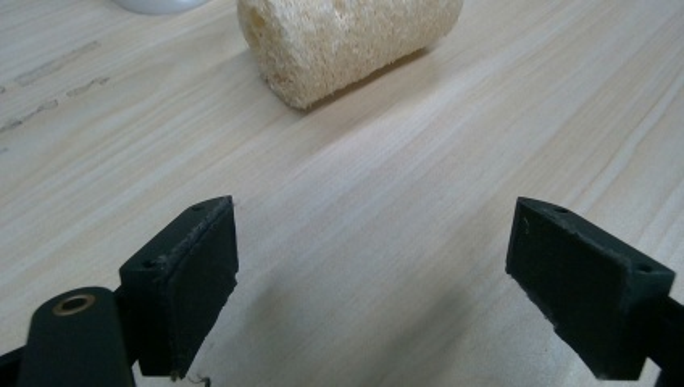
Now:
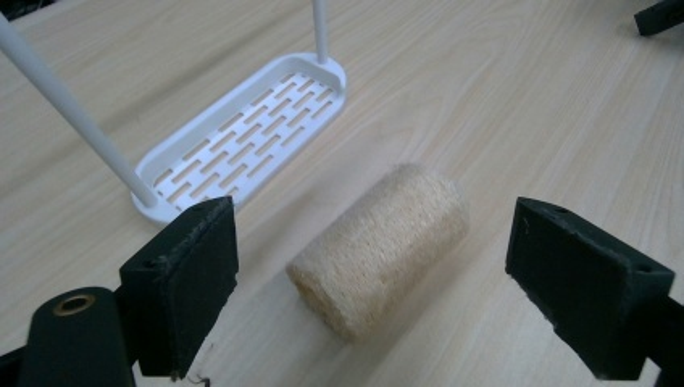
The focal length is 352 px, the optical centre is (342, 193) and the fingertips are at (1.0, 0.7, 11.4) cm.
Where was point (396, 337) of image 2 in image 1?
[356, 123]
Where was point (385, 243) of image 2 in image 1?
out of view
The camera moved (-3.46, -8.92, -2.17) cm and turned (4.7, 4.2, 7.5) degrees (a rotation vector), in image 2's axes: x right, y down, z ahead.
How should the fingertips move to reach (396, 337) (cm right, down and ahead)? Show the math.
Match in image 1: (356, 123)
Lens distortion: small
With the camera's turn undone = (356, 123) rotated by (-4.7, -4.2, -7.5) degrees = (323, 153)
Disparity in y = 153 - 337 = -184 px
Pixels from centre = 153 - 193 = -40 px
Depth = (focal length · move down - pixels from centre · move ahead) / disparity = (352 · (-8.92) - (-40) · (-2.17)) / (-184) = (-3139.84 - 86.8) / (-184) = -3226.64 / (-184) = 17.5 cm
Right of the camera = (x - centre x) · depth / focal length = (396 - 342) · 17.5 / 352 = 2.7 cm
Down from the camera = (y - centre y) · depth / focal length = (337 - 193) · 17.5 / 352 = 7.2 cm
Offset = (right, down, depth) - fingertips = (2.7, 7.2, 17.5) - (1.0, 0.7, 11.4) = (1.7, 6.5, 6.1) cm
Between the fingers? no
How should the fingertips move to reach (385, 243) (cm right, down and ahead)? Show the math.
Match in image 1: out of view, so can't triangulate
Estimated depth ≈ 14.9 cm
Right of the camera = (x - centre x) · depth / focal length = (385 - 342) · 14.9 / 352 = 1.8 cm
Down from the camera = (y - centre y) · depth / focal length = (243 - 193) · 14.9 / 352 = 2.1 cm
Offset = (right, down, depth) - fingertips = (1.8, 2.1, 14.9) - (1.0, 0.7, 11.4) = (0.8, 1.4, 3.5) cm
Between the fingers? no
